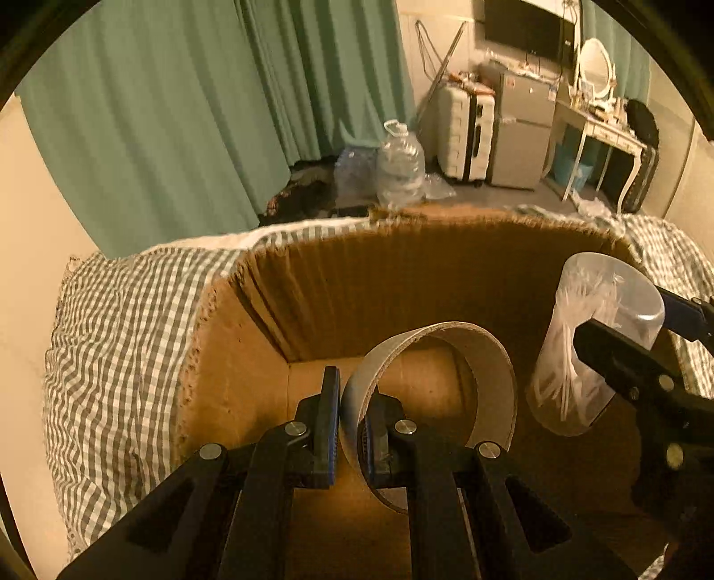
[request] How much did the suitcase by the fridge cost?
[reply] The photo can't show that.
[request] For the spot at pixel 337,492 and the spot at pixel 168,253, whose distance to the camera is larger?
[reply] spot at pixel 168,253
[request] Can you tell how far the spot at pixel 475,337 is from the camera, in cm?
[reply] 12.8
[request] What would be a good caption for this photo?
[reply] Robot grippers hold a cardboard ring and a clear plastic container over an open box in a bedroom.
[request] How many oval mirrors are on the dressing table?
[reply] One.
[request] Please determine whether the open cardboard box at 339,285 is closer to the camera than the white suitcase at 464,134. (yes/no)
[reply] Yes
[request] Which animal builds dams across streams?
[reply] The beaver.
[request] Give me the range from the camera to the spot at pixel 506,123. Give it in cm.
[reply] 120.1
